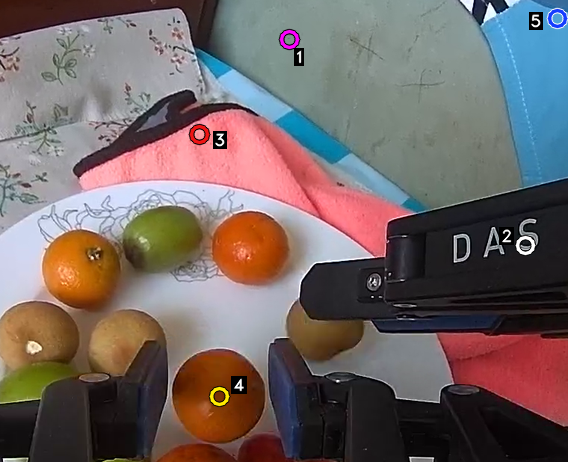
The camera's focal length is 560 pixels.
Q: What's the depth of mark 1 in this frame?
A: 0.410 m.
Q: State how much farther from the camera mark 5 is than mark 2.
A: 0.174 m.
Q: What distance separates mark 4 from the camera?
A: 0.137 m.
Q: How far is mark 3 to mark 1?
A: 0.168 m.
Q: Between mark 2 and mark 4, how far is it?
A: 0.084 m.
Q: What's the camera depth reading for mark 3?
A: 0.280 m.
